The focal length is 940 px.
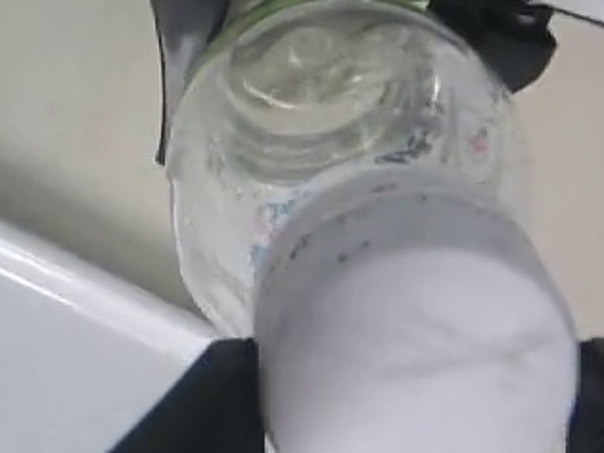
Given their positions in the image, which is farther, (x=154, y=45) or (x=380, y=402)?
(x=154, y=45)

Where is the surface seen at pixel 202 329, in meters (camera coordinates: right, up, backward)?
(-0.035, -0.036, -0.350)

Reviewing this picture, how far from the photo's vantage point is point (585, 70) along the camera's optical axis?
37.4 cm

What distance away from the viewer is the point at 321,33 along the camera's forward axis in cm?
17.5

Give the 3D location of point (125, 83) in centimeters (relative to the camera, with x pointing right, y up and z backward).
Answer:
(-5.8, 4.8, -32.2)

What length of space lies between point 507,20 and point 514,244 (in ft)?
0.432

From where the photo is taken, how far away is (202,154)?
17.9 cm

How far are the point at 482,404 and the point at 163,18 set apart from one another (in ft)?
0.485

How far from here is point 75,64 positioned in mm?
315

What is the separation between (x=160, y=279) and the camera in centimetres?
34.6

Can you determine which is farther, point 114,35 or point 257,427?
point 114,35

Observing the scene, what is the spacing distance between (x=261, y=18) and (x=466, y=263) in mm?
91

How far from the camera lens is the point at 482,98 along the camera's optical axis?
0.553 ft

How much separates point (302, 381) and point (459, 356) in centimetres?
1.7

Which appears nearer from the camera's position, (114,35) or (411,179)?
(411,179)

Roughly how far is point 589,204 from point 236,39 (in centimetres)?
25.6

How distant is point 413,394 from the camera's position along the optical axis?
10.2 cm

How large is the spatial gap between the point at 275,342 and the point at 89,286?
0.779 ft

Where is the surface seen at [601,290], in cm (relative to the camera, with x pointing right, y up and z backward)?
(13.3, -2.9, -41.3)

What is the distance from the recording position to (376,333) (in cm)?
10.3

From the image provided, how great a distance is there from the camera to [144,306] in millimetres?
341
